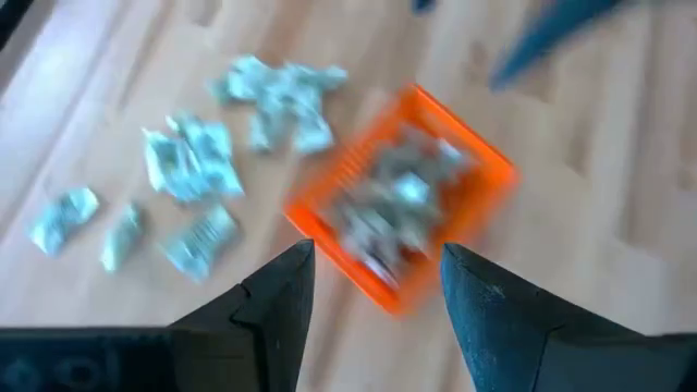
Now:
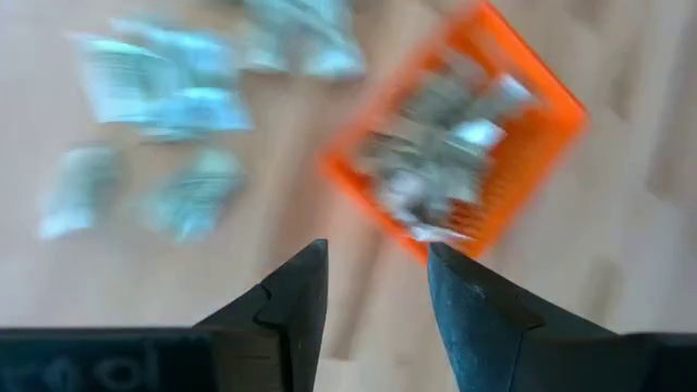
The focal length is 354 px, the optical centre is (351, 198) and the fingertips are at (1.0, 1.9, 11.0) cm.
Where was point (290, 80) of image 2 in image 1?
[280, 156]
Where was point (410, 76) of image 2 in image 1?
[366, 145]
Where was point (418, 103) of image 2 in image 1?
[374, 166]
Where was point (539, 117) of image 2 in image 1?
[475, 172]
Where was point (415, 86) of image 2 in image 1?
[371, 153]
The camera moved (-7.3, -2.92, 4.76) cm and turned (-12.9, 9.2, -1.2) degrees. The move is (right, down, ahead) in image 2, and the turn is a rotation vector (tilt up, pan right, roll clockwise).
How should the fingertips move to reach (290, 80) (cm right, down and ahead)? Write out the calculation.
In image 1: (280, 156)
Lens distortion: small
With the camera's turn undone = (280, 156) rotated by (12.9, -9.2, 1.2) degrees = (214, 65)
Parallax in x = 214 - 290 = -76 px
Pixels from centre = 214 - 351 = -137 px
Depth = (focal length * move right - pixels from centre * move ahead) / parallax = (354 * (-7.3) - (-137) * 4.76) / (-76) = (-2584.2 - (-652.12)) / (-76) = -1932.08 / (-76) = 25.4 cm
Right of the camera = (x - centre x) * depth / focal length = (290 - 351) * 25.4 / 354 = -4.4 cm
Down from the camera = (y - centre y) * depth / focal length = (80 - 198) * 25.4 / 354 = -8.5 cm
From the fingertips = (right, down, depth) - fingertips = (-4.4, -8.5, 25.4) - (1.0, 1.9, 11.0) = (-5.4, -10.4, 14.4) cm
Would the fingertips close on that exact spot? no
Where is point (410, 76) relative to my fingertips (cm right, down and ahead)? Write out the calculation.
In image 1: (366, 145)
Lens distortion: small
With the camera's turn undone = (366, 145) rotated by (12.9, -9.2, 1.2) degrees = (310, 58)
Parallax in x = 310 - 410 = -100 px
Pixels from centre = 310 - 351 = -41 px
Depth = (focal length * move right - pixels from centre * move ahead) / parallax = (354 * (-7.3) - (-41) * 4.76) / (-100) = (-2584.2 - (-195.16)) / (-100) = -2389.04 / (-100) = 23.9 cm
Right of the camera = (x - centre x) * depth / focal length = (410 - 351) * 23.9 / 354 = 4.0 cm
Down from the camera = (y - centre y) * depth / focal length = (76 - 198) * 23.9 / 354 = -8.2 cm
From the fingertips = (right, down, depth) - fingertips = (4.0, -8.2, 23.9) - (1.0, 1.9, 11.0) = (3.0, -10.1, 12.9) cm
Would the fingertips close on that exact spot? no
